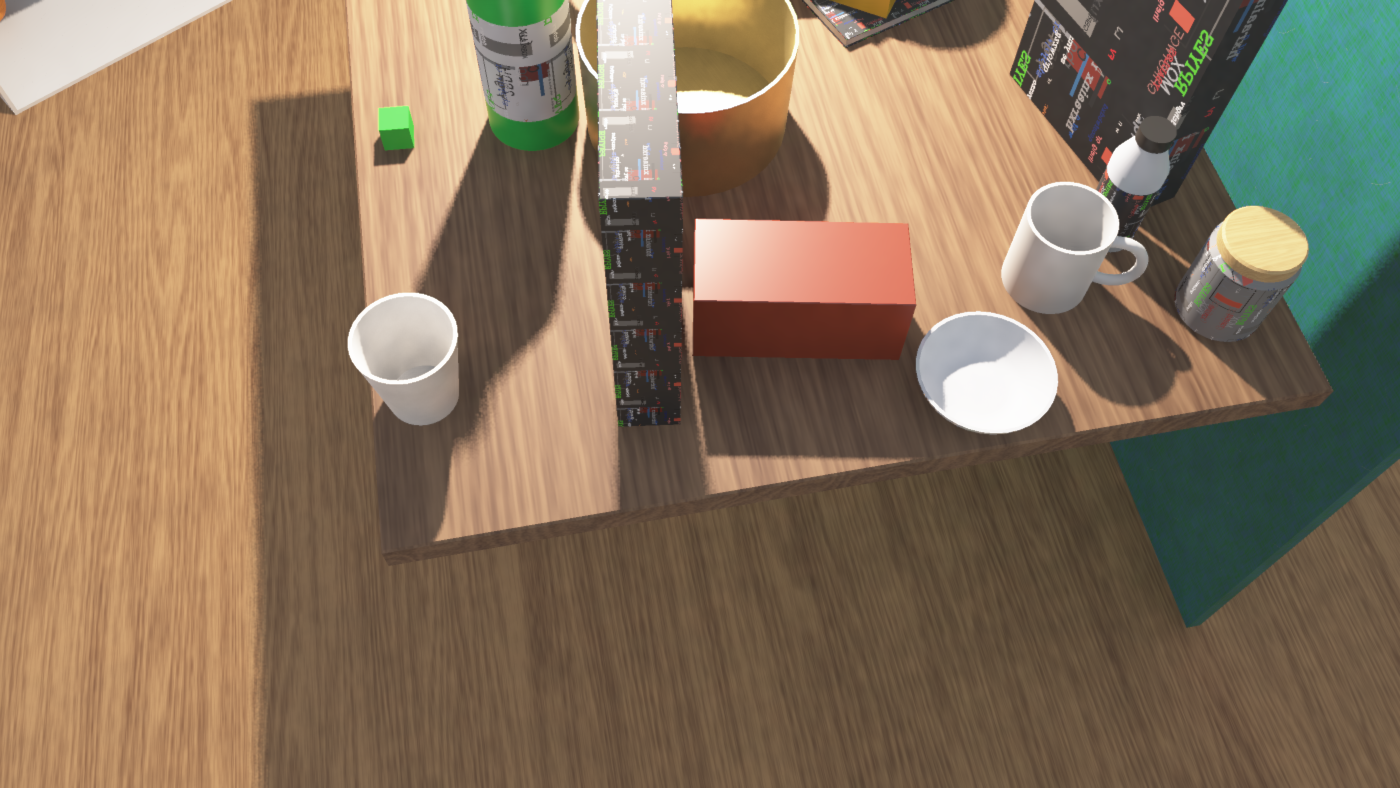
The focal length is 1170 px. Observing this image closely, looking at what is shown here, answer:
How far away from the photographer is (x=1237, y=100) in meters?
1.308

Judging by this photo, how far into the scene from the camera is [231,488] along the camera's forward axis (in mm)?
1688

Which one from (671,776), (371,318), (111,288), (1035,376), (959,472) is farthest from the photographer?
(111,288)

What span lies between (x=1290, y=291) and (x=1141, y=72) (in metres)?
0.404

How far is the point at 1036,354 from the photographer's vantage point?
3.261ft

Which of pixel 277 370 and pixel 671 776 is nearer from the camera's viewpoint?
pixel 671 776

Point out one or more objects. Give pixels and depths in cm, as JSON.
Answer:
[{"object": "mug", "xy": [1067, 227], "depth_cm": 104.9}, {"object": "box", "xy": [641, 206], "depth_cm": 72.9}]

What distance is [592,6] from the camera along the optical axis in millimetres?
1078

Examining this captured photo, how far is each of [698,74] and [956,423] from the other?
46.1 cm

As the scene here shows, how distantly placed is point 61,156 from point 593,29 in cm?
132.4

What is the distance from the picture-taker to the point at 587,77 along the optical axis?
104.0cm

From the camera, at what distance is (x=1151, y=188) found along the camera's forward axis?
100.2cm

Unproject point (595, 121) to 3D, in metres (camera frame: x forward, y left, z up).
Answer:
(1.079, 0.096, 0.251)

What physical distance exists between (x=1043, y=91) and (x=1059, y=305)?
0.806 feet

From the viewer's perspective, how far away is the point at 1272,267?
3.100ft

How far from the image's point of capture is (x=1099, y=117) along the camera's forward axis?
1082 mm

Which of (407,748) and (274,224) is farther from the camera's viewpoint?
(274,224)

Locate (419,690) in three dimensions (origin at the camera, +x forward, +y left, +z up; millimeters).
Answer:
(1549, 370, -391)
